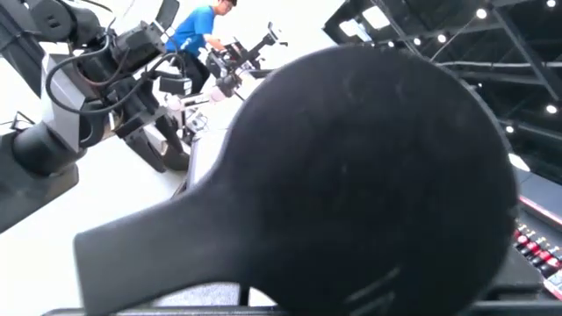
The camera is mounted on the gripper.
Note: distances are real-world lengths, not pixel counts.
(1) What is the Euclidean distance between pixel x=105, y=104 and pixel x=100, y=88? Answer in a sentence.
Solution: The distance of pixel x=105, y=104 from pixel x=100, y=88 is about 2.6 centimetres.
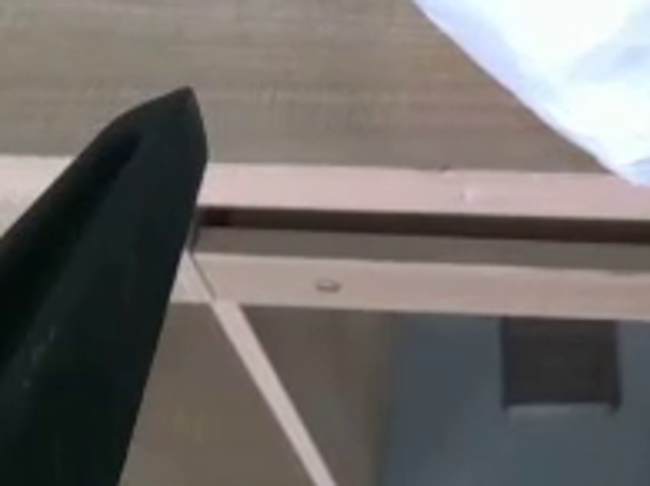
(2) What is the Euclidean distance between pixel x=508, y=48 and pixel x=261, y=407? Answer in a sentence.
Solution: The distance of pixel x=508, y=48 from pixel x=261, y=407 is about 71.7 centimetres.
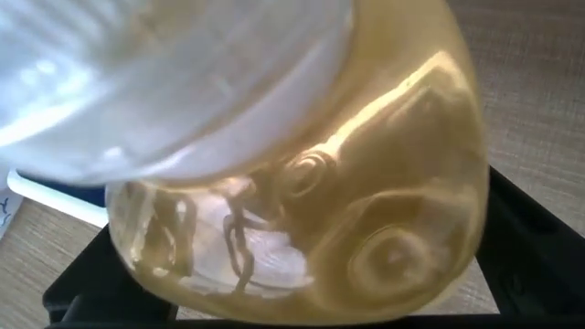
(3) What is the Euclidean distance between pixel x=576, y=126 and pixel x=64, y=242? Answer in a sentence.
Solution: The distance of pixel x=576, y=126 from pixel x=64, y=242 is about 32.6 centimetres.
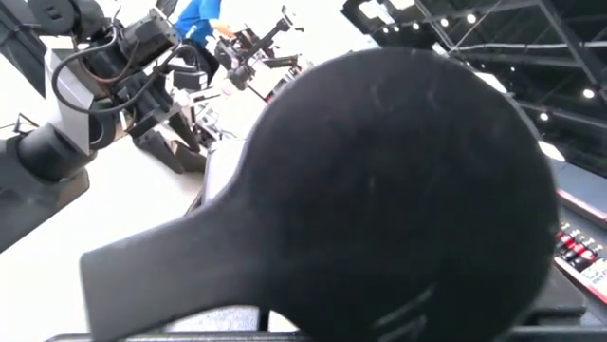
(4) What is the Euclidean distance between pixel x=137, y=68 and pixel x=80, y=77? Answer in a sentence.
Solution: The distance of pixel x=137, y=68 from pixel x=80, y=77 is about 7.2 centimetres.
